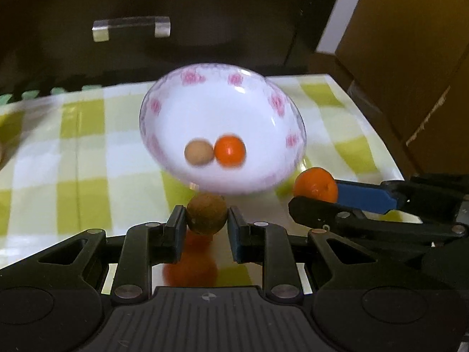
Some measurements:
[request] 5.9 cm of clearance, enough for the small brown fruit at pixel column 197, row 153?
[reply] yes
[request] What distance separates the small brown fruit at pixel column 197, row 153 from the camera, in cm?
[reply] ~25.9 cm
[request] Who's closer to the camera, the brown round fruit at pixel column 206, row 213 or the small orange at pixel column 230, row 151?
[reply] the brown round fruit
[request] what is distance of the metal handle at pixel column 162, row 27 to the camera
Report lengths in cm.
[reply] ~27.7 cm
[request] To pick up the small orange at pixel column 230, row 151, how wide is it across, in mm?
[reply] ~32 mm
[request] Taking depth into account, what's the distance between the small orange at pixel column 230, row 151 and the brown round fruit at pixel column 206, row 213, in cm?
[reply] ~12.7 cm
